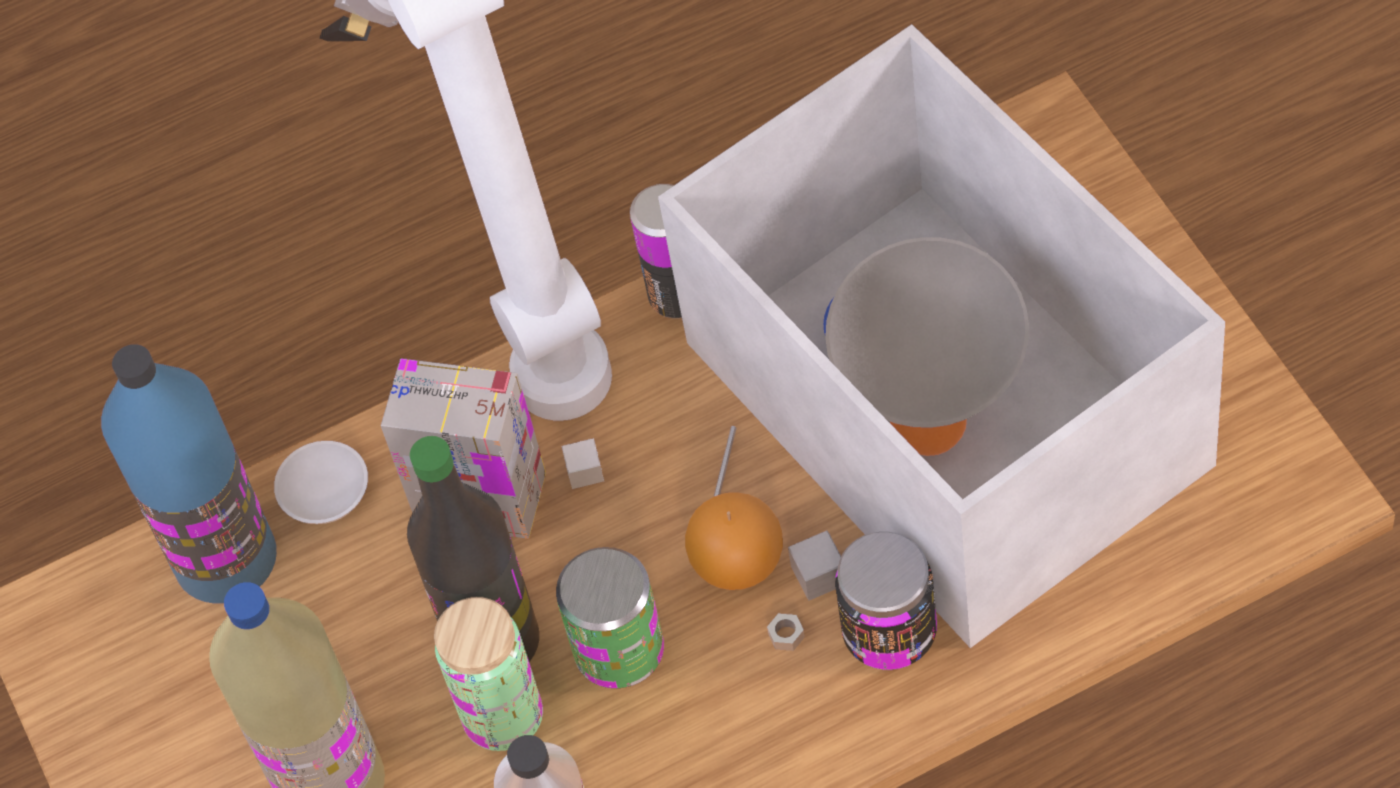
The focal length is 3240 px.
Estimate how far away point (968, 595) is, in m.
2.524
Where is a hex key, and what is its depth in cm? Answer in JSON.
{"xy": [725, 461], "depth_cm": 270.6}
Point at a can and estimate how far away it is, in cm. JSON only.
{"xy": [610, 617], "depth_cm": 252.2}
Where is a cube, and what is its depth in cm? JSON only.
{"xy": [582, 463], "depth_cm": 269.3}
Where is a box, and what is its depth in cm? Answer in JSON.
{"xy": [471, 431], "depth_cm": 256.2}
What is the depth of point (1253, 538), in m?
2.623
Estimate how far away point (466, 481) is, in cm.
262.6
